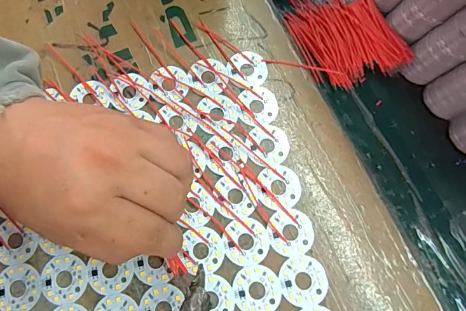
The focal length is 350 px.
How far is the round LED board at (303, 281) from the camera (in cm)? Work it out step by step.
Opposite edges: (302, 255), (302, 307)
Actual size ≈ 3.4 cm
Apparent size = 307 - 255 = 52 px
Distance from the camera = focal length · actual size / apparent size = 350 · 3.4 / 52 = 22.9 cm
